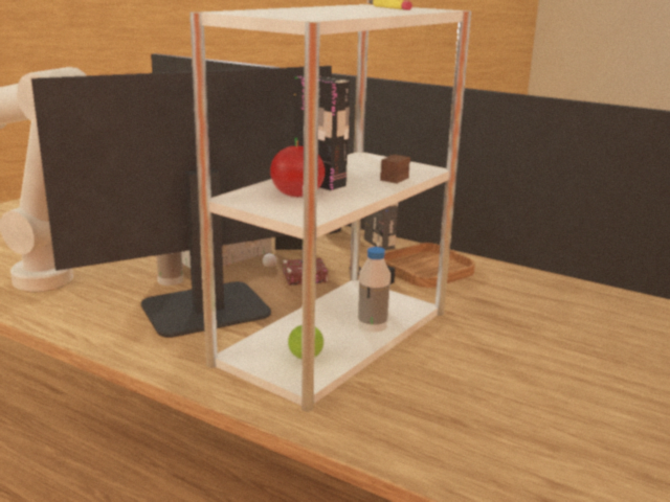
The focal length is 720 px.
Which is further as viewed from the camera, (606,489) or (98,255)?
(98,255)

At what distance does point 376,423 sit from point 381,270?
0.295 meters

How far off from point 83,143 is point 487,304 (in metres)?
0.817

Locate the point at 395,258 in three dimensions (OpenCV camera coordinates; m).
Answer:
(0.138, 0.018, 1.661)

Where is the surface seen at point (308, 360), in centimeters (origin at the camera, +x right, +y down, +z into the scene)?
(-3.9, 16.0, 105.7)

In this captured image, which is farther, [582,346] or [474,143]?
[474,143]

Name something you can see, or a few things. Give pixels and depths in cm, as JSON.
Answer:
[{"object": "box", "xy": [295, 271], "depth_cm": 151.5}, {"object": "marker", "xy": [392, 4], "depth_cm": 119.2}, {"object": "bottle", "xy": [374, 292], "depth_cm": 126.8}, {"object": "tray", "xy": [424, 265], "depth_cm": 163.0}]

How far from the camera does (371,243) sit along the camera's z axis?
1.750 meters

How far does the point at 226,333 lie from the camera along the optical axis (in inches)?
51.77

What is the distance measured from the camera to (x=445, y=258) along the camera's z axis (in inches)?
53.44

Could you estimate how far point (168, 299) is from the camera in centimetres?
141.5

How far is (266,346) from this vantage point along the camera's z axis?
1239mm

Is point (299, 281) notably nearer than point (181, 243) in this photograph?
No

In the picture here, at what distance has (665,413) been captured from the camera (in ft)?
3.638

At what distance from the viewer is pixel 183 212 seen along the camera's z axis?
1307mm

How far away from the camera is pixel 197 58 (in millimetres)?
1016

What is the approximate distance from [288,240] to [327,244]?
0.343ft

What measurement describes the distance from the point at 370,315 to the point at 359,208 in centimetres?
27.1
